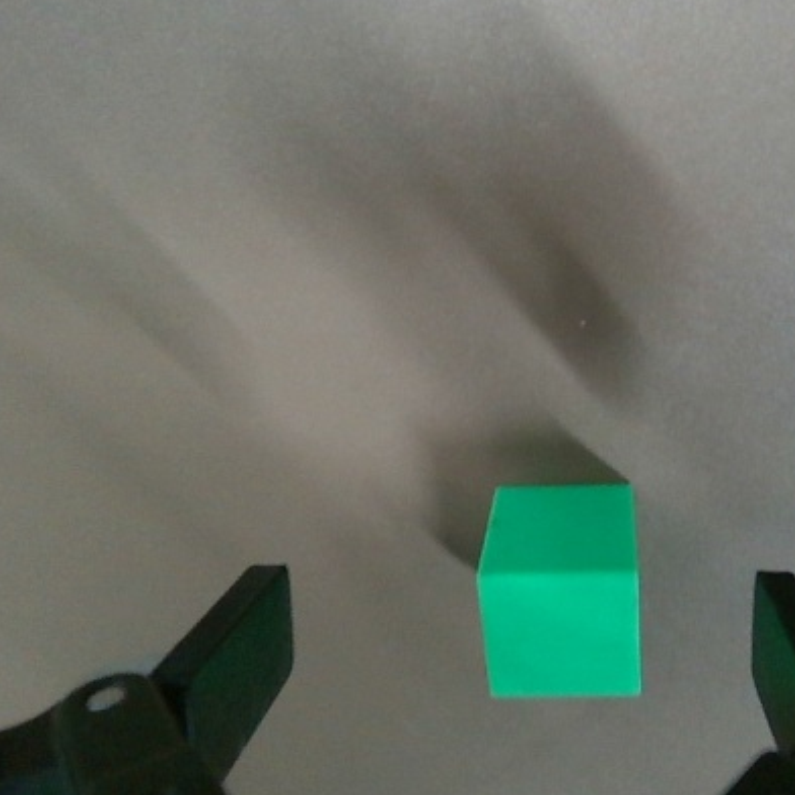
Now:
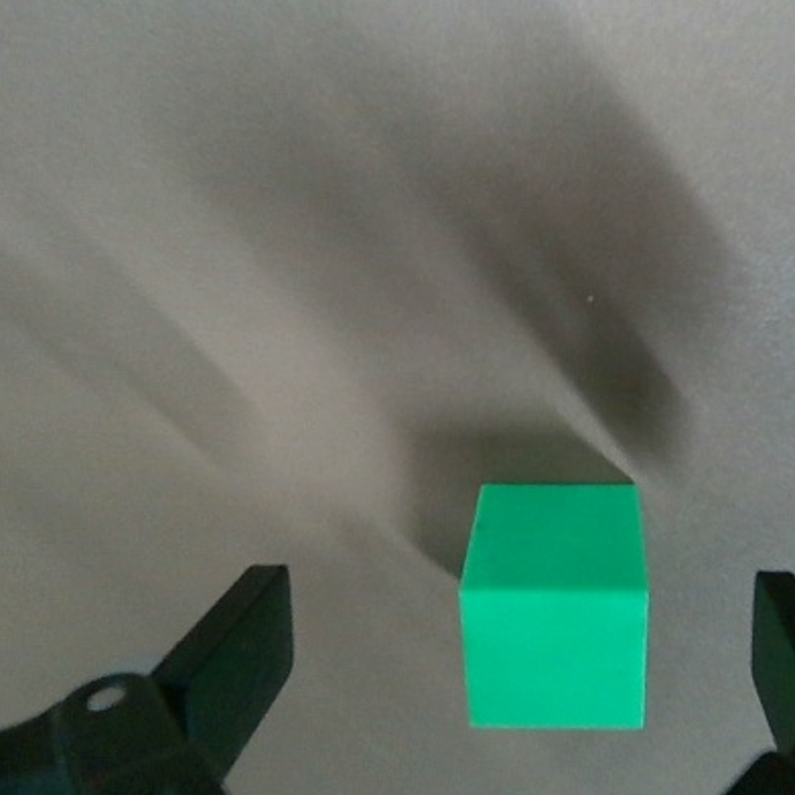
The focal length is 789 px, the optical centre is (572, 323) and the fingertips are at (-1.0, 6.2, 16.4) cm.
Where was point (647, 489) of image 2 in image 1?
[640, 487]
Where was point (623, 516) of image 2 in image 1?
[619, 511]
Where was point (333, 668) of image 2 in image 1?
[362, 642]
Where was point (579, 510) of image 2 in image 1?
[578, 504]
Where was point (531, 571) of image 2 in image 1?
[535, 556]
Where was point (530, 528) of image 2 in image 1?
[535, 520]
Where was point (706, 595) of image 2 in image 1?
[699, 582]
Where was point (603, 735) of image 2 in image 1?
[605, 701]
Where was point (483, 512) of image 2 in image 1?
[497, 509]
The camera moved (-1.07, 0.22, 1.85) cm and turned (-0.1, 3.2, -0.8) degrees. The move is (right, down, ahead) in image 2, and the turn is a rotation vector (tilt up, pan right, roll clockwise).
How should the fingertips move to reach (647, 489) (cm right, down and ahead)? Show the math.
Match in image 1: (640, 487)
Lens distortion: small
Corrected for the turn = (640, 487) rotated by (0.1, -3.2, 0.8) degrees = (593, 486)
Parallax in x = 593 - 647 = -54 px
Pixels from centre = 593 - 572 = 21 px
Depth = (focal length · move right - pixels from centre · move ahead) / parallax = (789 · (-1.07) - 21 · 1.85) / (-54) = (-844.23 - 38.85) / (-54) = -883.08 / (-54) = 16.4 cm
Right of the camera = (x - centre x) · depth / focal length = (647 - 572) · 16.4 / 789 = 1.6 cm
Down from the camera = (y - centre y) · depth / focal length = (489 - 323) · 16.4 / 789 = 3.5 cm
From the fingertips = (right, down, depth) - fingertips = (1.6, 3.5, 16.4) - (-1.0, 6.2, 16.4) = (2.6, -2.7, 0.0) cm
Is that point where the fingertips would close? no
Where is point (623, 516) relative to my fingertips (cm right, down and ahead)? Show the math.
Match in image 1: (619, 511)
Lens distortion: small
Corrected for the turn = (619, 511) rotated by (0.1, -3.2, 0.8) degrees = (572, 510)
Parallax in x = 572 - 623 = -51 px
Pixels from centre = 572 - 572 = 0 px
Depth = (focal length · move right - pixels from centre · move ahead) / parallax = (789 · (-1.07) - 0 · 1.85) / (-51) = (-844.23 - 0) / (-51) = -844.23 / (-51) = 16.6 cm
Right of the camera = (x - centre x) · depth / focal length = (623 - 572) · 16.6 / 789 = 1.1 cm
Down from the camera = (y - centre y) · depth / focal length = (516 - 323) · 16.6 / 789 = 4.1 cm
From the fingertips = (right, down, depth) - fingertips = (1.1, 4.1, 16.6) - (-1.0, 6.2, 16.4) = (2.1, -2.1, 0.2) cm
Is that point where the fingertips would close? no
